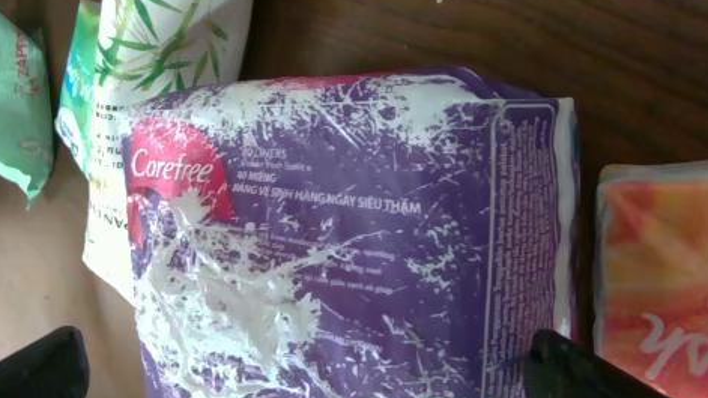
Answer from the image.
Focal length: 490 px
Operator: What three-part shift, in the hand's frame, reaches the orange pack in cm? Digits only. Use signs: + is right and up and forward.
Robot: (+7.3, +2.4, +0.7)
